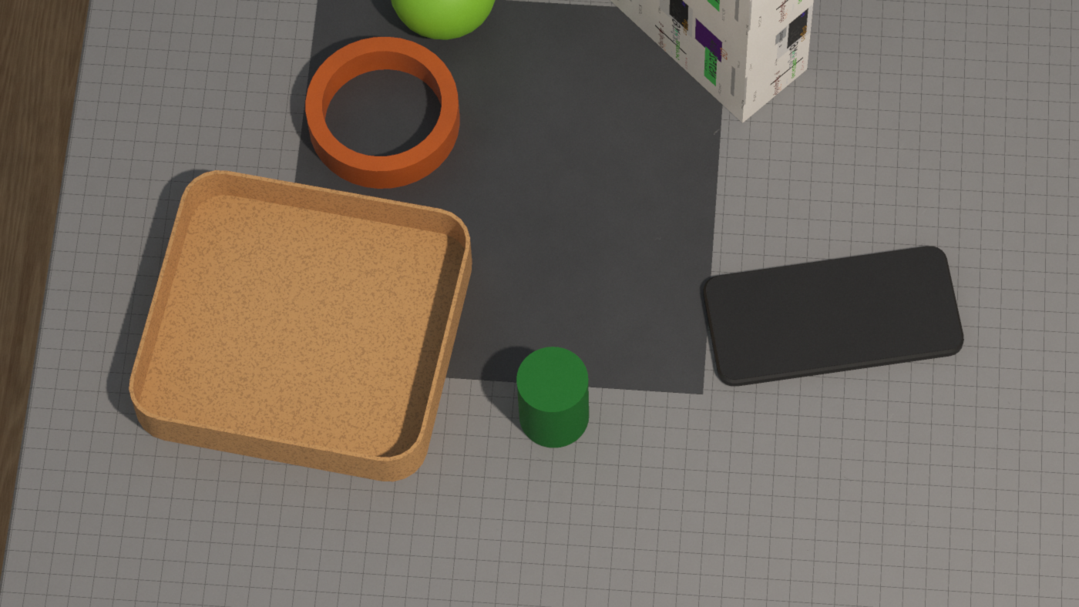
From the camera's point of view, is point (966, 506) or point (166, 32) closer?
point (966, 506)

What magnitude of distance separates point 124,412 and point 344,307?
0.150m

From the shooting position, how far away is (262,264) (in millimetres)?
2200

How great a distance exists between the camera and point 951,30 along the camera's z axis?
226.5 centimetres

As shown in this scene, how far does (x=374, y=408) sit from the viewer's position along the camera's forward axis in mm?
2156

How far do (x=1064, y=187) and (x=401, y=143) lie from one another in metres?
0.420

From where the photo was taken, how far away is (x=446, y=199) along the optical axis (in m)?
2.220

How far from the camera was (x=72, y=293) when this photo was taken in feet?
7.213

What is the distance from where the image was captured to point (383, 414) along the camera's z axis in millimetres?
2154

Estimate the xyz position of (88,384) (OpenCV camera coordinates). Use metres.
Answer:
(-0.279, 0.050, 2.172)

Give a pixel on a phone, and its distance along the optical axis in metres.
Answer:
(832, 316), 2.170 metres

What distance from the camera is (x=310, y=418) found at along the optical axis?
215.4cm

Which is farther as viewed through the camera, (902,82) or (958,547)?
(902,82)

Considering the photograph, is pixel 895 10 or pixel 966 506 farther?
pixel 895 10

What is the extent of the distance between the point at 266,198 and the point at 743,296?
30.7cm

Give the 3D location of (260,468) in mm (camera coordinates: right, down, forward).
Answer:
(-171, 101, 2145)

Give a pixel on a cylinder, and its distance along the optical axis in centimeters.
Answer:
[552,397], 210.0 centimeters

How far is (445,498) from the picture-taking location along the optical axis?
2.134 meters

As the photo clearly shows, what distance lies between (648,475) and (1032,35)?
395mm
